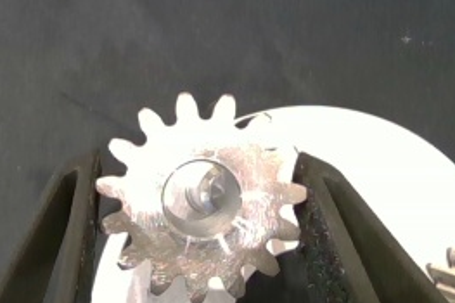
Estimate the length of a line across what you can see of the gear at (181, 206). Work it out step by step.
True size ≈ 3.7 cm
Opposite edges: (113, 233), (287, 165)
Size in pixels = √((287 − 113)² + (233 − 165)²) = 187 px
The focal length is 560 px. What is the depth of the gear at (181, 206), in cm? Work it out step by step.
Distance from the camera = focal length × true size / size in pixels = 560 × 3.7 / 187 = 11.1 cm
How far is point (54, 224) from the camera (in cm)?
10.0
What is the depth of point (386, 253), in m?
0.09
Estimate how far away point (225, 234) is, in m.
0.11
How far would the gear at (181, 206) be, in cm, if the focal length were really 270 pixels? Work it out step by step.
Distance from the camera = focal length × true size / size in pixels = 270 × 3.7 / 187 = 5.3 cm
